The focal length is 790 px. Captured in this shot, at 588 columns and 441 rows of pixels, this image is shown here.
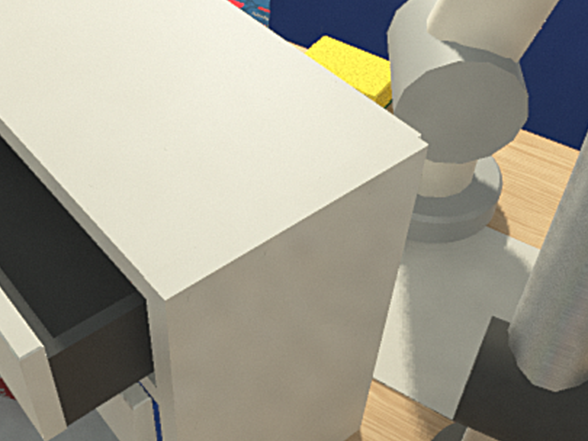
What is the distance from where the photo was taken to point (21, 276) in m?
0.44

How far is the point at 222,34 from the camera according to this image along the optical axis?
47.0 centimetres

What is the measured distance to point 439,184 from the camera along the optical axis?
2.406 ft

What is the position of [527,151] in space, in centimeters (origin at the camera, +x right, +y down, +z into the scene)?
(24.5, -7.3, 85.4)

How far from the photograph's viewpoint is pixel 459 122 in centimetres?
65.8

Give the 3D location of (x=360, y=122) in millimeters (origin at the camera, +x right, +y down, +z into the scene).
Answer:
(35, -51, 419)

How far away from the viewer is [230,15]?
1.588ft

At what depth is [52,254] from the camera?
457mm

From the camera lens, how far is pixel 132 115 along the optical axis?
1.355 ft

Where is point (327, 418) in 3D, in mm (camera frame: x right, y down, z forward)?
(23, 137, 553)

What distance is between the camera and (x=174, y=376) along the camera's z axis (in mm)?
374

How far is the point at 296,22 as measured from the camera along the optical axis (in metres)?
1.41
